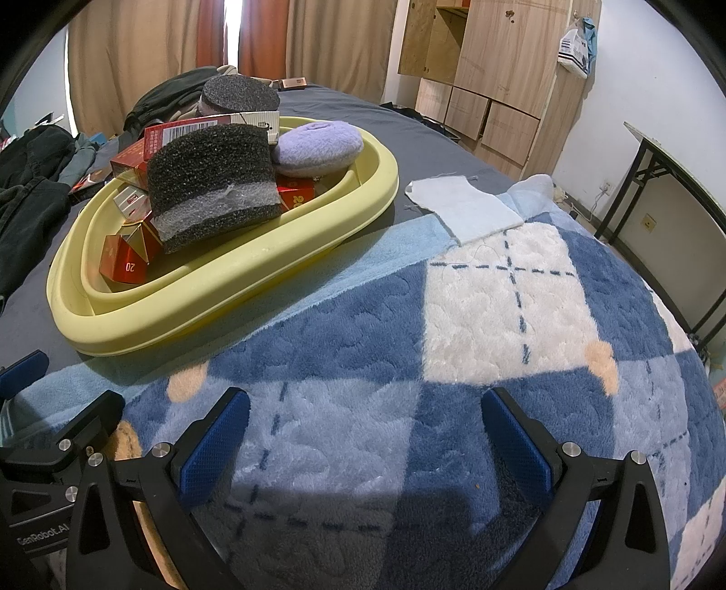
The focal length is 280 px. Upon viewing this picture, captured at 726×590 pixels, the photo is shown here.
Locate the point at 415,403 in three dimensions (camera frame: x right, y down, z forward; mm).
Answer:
(26, 47, 139)

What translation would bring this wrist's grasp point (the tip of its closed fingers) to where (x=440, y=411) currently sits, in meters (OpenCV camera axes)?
(0.038, 0.015, 0.007)

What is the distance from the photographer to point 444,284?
19.1 centimetres

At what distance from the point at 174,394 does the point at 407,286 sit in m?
0.16

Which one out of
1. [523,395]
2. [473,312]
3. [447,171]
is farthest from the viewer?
[447,171]

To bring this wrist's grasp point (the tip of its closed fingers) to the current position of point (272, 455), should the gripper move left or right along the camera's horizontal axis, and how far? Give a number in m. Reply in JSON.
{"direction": "left", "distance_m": 0.046}

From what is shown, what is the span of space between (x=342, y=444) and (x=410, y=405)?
4.0cm

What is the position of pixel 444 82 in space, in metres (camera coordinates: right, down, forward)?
(0.561, -1.606, 1.426)

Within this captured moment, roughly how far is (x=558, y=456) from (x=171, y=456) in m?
0.13

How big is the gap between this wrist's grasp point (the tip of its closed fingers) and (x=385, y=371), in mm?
23

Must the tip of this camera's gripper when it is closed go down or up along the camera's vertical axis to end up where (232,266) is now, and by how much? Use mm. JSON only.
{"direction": "up", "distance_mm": 60}

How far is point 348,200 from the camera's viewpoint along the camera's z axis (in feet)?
0.57

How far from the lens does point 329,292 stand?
0.18 metres

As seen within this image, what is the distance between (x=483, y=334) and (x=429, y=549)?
0.13m

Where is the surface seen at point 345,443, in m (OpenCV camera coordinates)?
(-0.009, 0.063, 0.125)

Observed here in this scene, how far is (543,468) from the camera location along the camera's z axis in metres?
0.07

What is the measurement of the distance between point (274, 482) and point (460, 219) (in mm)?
249

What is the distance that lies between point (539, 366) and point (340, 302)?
13.4 centimetres

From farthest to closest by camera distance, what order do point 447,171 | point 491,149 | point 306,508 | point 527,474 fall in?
point 491,149 > point 447,171 > point 306,508 > point 527,474

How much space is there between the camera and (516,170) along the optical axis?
4.573ft

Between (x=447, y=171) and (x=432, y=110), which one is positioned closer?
(x=447, y=171)

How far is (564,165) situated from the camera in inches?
54.12

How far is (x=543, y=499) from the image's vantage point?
6.8 cm

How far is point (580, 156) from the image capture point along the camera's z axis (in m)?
1.24

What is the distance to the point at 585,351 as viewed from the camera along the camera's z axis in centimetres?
15.6

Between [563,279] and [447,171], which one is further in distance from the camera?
[447,171]

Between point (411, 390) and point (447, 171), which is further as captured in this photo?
point (447, 171)
